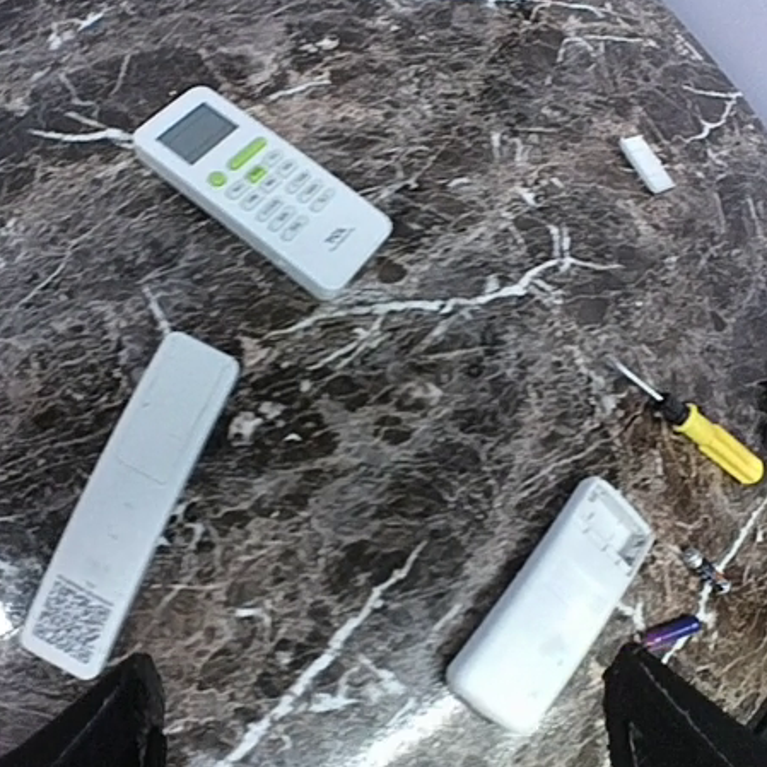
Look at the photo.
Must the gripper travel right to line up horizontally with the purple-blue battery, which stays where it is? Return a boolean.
True
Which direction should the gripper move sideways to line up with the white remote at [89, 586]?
Left
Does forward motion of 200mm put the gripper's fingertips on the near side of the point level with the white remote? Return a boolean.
False
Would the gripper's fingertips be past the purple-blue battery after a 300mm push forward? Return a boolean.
True
